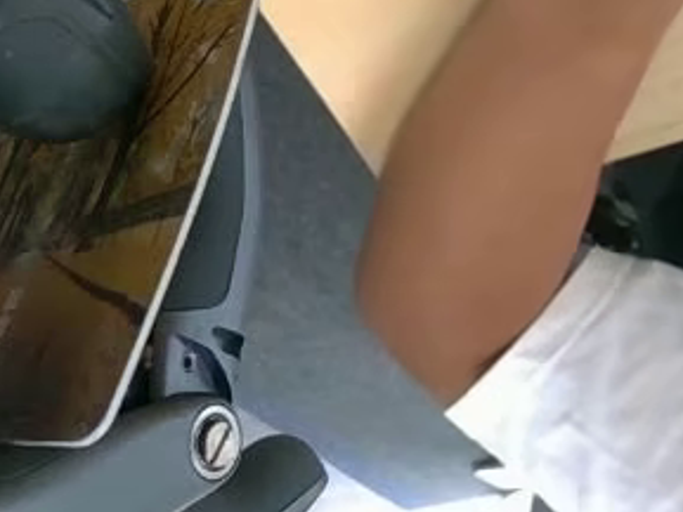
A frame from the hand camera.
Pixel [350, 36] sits 0.43 m from the camera.
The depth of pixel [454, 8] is 0.43 m.
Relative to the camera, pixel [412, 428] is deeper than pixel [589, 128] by 2.95 m.
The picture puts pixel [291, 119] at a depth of 1.79 m.
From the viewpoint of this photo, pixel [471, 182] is 0.41 m away.
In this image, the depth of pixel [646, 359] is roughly 0.44 m.
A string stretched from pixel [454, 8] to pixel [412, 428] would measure 3.00 m.
